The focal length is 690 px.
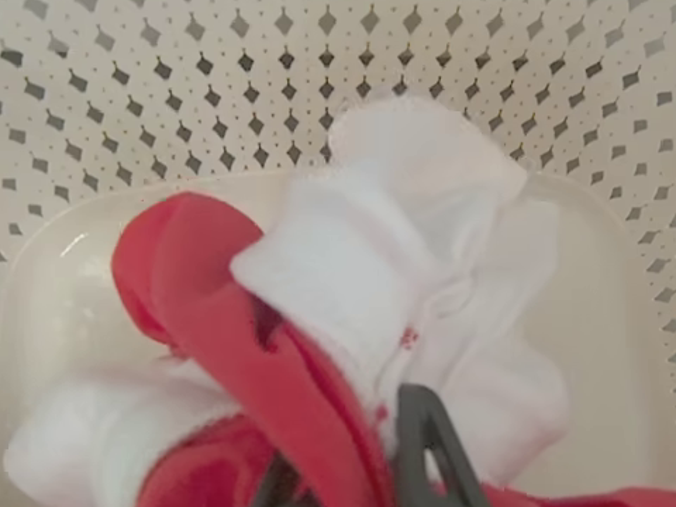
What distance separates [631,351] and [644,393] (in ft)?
0.051

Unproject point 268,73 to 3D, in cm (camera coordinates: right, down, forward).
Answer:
(-2.1, -5.6, 21.9)

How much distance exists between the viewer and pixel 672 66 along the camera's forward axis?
193 mm

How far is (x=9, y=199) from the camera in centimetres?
23.4

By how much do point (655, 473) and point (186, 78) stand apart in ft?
0.639

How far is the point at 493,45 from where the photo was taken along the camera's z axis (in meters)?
0.212

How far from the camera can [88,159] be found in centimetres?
24.0

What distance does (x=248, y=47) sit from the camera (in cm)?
20.9

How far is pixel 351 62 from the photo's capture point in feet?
0.715

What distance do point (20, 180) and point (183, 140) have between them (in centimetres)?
5.4

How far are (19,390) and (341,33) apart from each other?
15.7cm

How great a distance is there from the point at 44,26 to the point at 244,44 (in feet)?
0.176

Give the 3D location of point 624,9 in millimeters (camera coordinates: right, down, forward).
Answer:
(81, -69, 190)

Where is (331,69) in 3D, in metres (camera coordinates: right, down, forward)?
(-0.002, -0.057, 0.219)

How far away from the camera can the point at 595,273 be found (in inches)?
9.69

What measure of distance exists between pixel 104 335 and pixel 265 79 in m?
0.106

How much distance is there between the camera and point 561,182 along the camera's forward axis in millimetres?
251

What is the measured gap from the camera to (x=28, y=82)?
20.9 cm
